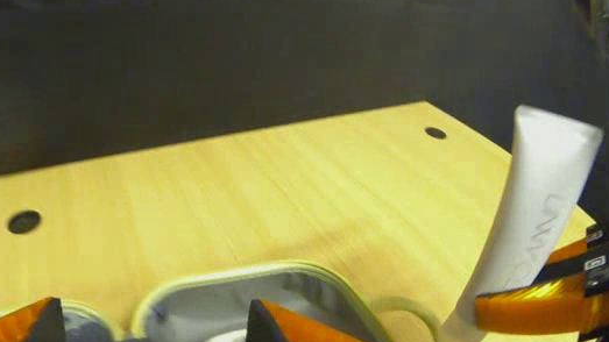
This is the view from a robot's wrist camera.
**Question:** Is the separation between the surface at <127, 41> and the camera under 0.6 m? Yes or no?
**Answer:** yes

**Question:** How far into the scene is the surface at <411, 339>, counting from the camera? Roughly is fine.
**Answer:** approx. 39 cm

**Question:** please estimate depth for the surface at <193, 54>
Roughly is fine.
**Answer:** approx. 48 cm

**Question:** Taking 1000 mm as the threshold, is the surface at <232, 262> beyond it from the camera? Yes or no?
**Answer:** no

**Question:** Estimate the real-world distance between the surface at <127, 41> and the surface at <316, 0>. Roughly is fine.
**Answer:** approx. 29 cm

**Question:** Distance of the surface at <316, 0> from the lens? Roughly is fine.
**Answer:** approx. 52 cm

